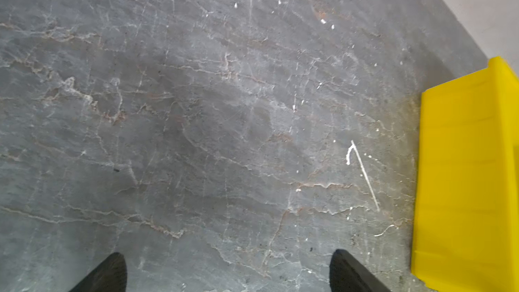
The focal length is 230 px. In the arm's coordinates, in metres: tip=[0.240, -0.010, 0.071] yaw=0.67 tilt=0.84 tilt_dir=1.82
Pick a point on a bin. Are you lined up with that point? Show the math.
Bin: at (487, 241)
Spot straight below the gripper: (185, 249)
Gap right in the picture ≈ 0.237 m
Gap up in the picture ≈ -0.003 m
Picture right, in the arm's axes = (cos(yaw), sin(yaw)) = (cos(0.67), sin(0.67)) = (0.784, 0.621)
Picture up, in the arm's axes = (-sin(yaw), cos(yaw)) = (-0.621, 0.784)
Move = gap right × picture right + gap up × picture up = 0.237 × (0.784, 0.621) + (-0.003) × (-0.621, 0.784) = (0.188, 0.145) m
New position = tip + move = (0.240, -0.010) + (0.188, 0.145) = (0.428, 0.135) m
Length of the move = √(0.188² + 0.145²) = 0.237 m
Lined up (within 0.02 m)? 0.237 ≥ 0.02, so no
